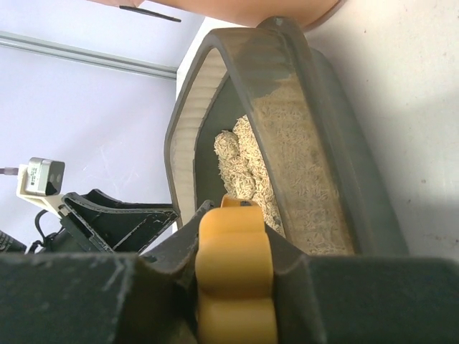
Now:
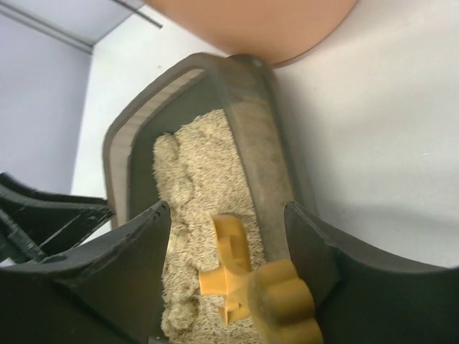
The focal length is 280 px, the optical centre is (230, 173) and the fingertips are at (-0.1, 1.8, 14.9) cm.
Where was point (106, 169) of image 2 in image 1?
[169, 174]
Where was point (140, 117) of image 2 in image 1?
[193, 119]
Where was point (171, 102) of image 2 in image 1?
[217, 97]
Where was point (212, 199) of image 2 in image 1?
[270, 191]
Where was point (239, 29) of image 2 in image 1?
out of view
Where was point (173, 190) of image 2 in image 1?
[236, 188]
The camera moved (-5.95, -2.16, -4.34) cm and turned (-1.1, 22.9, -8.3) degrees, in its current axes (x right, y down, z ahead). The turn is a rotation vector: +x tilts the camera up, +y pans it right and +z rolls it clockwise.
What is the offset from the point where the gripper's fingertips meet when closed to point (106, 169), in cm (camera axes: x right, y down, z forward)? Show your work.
Same point in image 1: (169, 174)
Lens distortion: small
Corrected for the turn = (169, 174) rotated by (1.1, -22.9, 8.3) degrees = (34, 148)
Disparity in x = 34 - 106 = -72 px
Pixels from centre = 34 - 230 = -196 px
Depth = (focal length * move right - pixels from centre * move ahead) / disparity = (280 * (-5.95) - (-196) * (-4.34)) / (-72) = (-1666 - 850.64) / (-72) = -2516.64 / (-72) = 35.0 cm
Right of the camera = (x - centre x) * depth / focal length = (106 - 230) * 35.0 / 280 = -15.5 cm
Down from the camera = (y - centre y) * depth / focal length = (169 - 173) * 35.0 / 280 = -0.5 cm
Offset = (right, down, depth) - fingertips = (-15.5, -0.5, 35.0) - (-0.1, 1.8, 14.9) = (-15.4, -2.3, 20.1) cm
Between the fingers? no
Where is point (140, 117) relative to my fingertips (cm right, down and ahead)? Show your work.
Same point in image 1: (193, 119)
Lens distortion: small
Corrected for the turn = (193, 119) rotated by (1.1, -22.9, 8.3) degrees = (76, 91)
Disparity in x = 76 - 140 = -64 px
Pixels from centre = 76 - 230 = -154 px
Depth = (focal length * move right - pixels from centre * move ahead) / disparity = (280 * (-5.95) - (-154) * (-4.34)) / (-64) = (-1666 - 668.36) / (-64) = -2334.36 / (-64) = 36.5 cm
Right of the camera = (x - centre x) * depth / focal length = (140 - 230) * 36.5 / 280 = -11.7 cm
Down from the camera = (y - centre y) * depth / focal length = (117 - 173) * 36.5 / 280 = -7.3 cm
Offset = (right, down, depth) - fingertips = (-11.7, -7.3, 36.5) - (-0.1, 1.8, 14.9) = (-11.6, -9.1, 21.6) cm
Between the fingers? no
